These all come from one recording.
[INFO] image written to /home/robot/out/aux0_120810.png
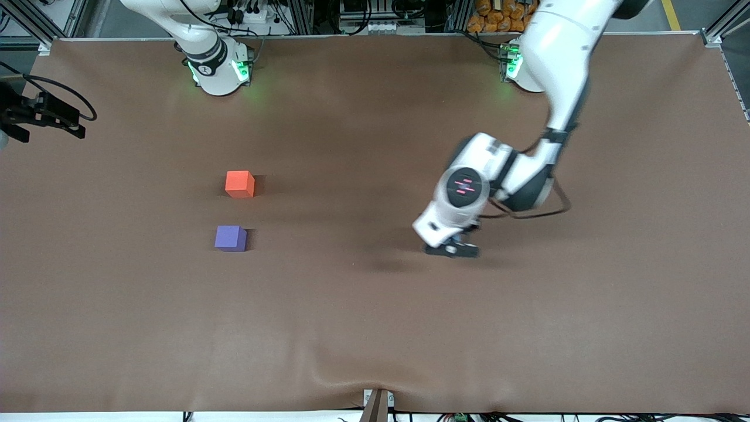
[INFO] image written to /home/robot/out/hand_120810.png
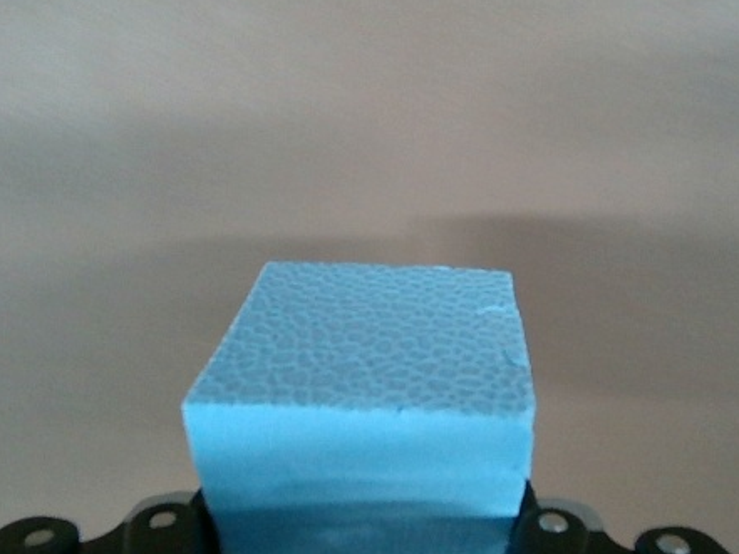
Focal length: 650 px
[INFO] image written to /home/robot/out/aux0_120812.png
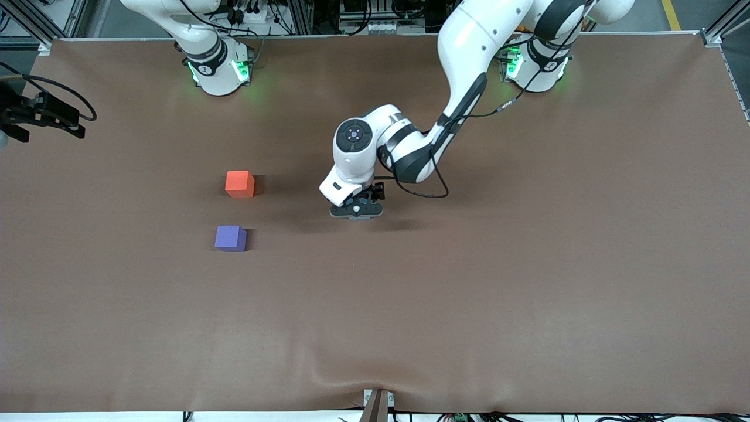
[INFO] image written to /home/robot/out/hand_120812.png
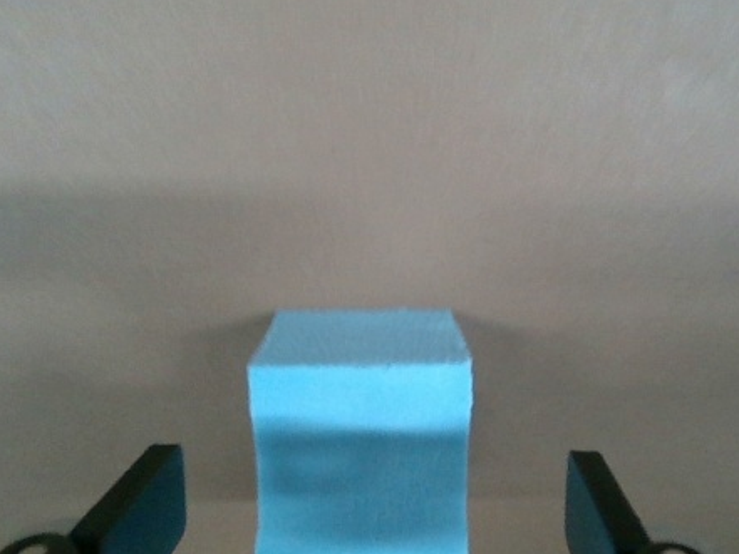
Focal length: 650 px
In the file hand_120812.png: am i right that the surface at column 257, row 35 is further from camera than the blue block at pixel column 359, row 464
Yep.
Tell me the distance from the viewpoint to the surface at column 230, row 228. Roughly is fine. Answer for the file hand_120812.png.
21 cm.
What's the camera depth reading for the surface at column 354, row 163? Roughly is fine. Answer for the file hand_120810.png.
22 cm.
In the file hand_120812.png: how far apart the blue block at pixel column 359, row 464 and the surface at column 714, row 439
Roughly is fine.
13 cm.
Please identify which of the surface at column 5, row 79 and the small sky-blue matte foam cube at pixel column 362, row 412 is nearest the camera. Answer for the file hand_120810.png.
The small sky-blue matte foam cube at pixel column 362, row 412.
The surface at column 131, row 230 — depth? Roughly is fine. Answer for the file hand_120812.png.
21 cm.
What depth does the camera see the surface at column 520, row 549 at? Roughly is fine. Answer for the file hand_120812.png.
23 cm.
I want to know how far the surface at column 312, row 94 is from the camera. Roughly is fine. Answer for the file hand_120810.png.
22 cm.
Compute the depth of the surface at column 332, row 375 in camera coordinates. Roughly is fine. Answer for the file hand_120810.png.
12 cm.
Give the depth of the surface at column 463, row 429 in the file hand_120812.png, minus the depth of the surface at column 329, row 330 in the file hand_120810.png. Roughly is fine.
3 cm.
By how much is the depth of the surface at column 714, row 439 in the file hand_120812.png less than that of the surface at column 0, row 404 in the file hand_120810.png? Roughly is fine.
5 cm.
